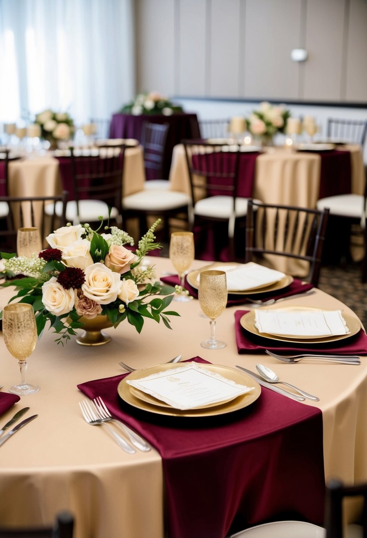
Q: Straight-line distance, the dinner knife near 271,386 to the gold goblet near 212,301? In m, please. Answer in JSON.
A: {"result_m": 0.3}
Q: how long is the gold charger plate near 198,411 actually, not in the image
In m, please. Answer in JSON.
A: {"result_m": 0.3}
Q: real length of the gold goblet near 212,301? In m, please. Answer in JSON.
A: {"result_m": 0.2}
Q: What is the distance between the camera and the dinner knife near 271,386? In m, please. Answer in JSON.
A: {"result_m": 2.2}
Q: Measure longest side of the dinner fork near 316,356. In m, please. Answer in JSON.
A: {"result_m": 0.2}
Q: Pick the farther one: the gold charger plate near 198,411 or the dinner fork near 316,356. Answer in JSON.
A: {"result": "dinner fork"}
